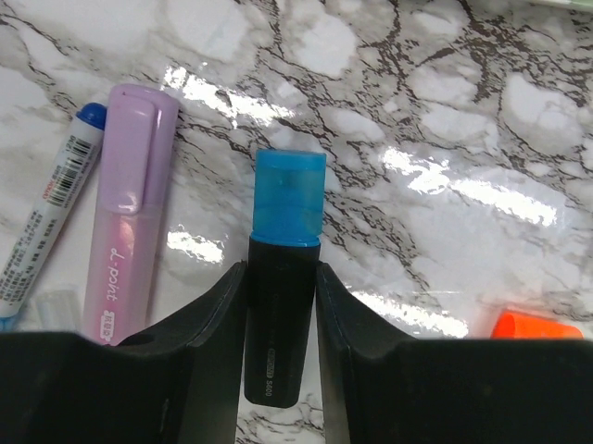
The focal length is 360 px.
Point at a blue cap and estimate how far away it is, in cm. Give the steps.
Position in the image: (289, 176)
Endpoints: (286, 245), (291, 150)
Size in pixels = √((291 - 286)² + (245 - 150)²) = 95 px
Physical size ≈ 3.4 cm
Distance = focal length × physical size / size in pixels = 360 × 3.4 / 95 = 12.9 cm
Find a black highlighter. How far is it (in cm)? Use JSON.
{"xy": [284, 245], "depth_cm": 13.4}
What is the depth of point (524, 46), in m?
0.137
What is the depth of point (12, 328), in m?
0.153
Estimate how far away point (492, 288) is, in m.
0.158
